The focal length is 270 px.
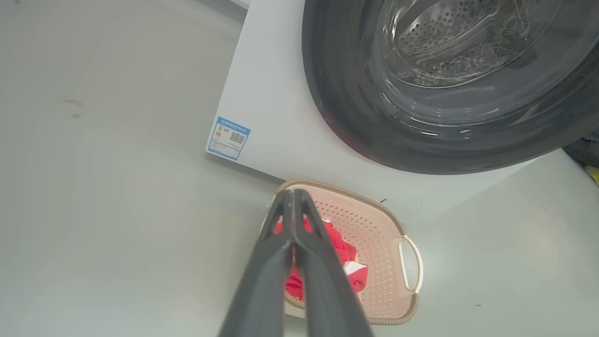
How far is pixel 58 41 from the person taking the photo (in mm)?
654

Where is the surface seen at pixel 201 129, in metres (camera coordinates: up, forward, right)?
(0.098, 0.690, -0.248)

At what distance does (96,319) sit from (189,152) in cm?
36.7

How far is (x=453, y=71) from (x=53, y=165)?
719 mm

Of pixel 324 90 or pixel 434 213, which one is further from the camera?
pixel 434 213

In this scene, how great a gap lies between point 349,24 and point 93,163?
1.730 ft

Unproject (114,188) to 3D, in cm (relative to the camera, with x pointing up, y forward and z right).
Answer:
(-3.9, 51.4, -35.4)

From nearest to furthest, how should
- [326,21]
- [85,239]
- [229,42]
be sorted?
[326,21] < [85,239] < [229,42]

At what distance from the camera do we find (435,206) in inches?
27.12

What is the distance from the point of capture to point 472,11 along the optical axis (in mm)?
377

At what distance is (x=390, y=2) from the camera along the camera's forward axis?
360 mm

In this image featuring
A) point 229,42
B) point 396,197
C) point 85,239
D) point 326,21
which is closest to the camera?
point 326,21

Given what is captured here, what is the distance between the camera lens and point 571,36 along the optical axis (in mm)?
357

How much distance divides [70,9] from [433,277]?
4.115 ft

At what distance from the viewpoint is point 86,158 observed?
20.62 inches

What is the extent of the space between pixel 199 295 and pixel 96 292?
6.23 inches

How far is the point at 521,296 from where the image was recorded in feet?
2.854

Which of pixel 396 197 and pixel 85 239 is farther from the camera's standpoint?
pixel 396 197

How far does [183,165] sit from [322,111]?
344 mm

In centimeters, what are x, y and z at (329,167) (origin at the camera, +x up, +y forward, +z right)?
(0.2, 61.4, 6.8)

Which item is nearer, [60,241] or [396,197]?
[60,241]

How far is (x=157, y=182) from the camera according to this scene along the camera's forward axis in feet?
1.829

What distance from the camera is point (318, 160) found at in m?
0.603
